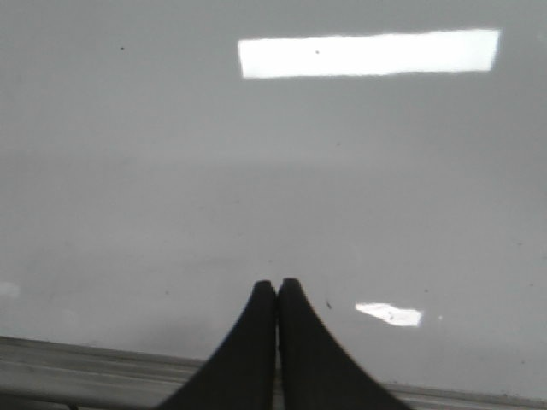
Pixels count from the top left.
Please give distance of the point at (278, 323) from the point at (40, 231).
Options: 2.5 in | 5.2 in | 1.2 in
5.2 in
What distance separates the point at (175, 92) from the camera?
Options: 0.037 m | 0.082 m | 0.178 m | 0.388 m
0.178 m
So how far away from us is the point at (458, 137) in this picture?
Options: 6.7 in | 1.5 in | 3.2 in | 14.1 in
6.7 in
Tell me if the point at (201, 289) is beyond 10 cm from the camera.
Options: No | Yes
Yes
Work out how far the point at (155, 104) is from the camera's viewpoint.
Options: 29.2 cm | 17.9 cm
17.9 cm
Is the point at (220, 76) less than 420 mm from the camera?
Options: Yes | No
Yes
